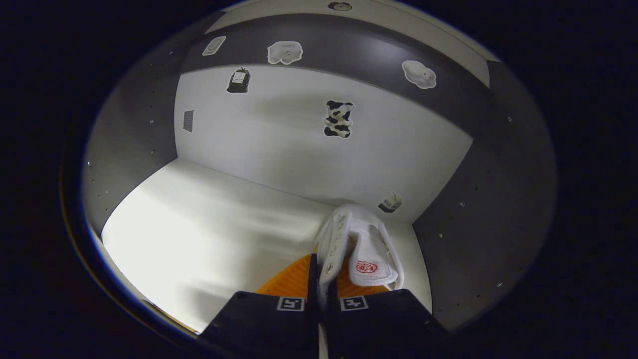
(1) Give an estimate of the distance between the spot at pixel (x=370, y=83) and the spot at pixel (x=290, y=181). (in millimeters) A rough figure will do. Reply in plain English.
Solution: The distance from the spot at pixel (x=370, y=83) to the spot at pixel (x=290, y=181) is 188 mm.
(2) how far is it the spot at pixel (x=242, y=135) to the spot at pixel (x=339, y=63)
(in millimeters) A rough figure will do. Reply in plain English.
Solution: The estimated distance from the spot at pixel (x=339, y=63) to the spot at pixel (x=242, y=135) is 170 mm.
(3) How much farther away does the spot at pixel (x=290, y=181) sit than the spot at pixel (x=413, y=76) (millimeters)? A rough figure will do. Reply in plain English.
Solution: Measured from the camera, the spot at pixel (x=290, y=181) sits behind the spot at pixel (x=413, y=76) by 112 mm.
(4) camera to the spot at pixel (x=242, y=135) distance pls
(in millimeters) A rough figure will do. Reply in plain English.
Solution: The camera is separated from the spot at pixel (x=242, y=135) by 202 mm.
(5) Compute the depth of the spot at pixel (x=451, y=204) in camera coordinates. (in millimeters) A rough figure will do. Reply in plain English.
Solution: The depth at the spot at pixel (x=451, y=204) is 178 mm.
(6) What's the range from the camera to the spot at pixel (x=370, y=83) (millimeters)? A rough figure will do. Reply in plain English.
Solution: From the viewpoint of this photo, the spot at pixel (x=370, y=83) is 145 mm away.
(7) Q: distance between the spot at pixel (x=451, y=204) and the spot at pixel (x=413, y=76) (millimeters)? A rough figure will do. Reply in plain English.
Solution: From the spot at pixel (x=451, y=204) to the spot at pixel (x=413, y=76) it is 206 mm.
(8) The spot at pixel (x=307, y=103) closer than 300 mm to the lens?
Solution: Yes
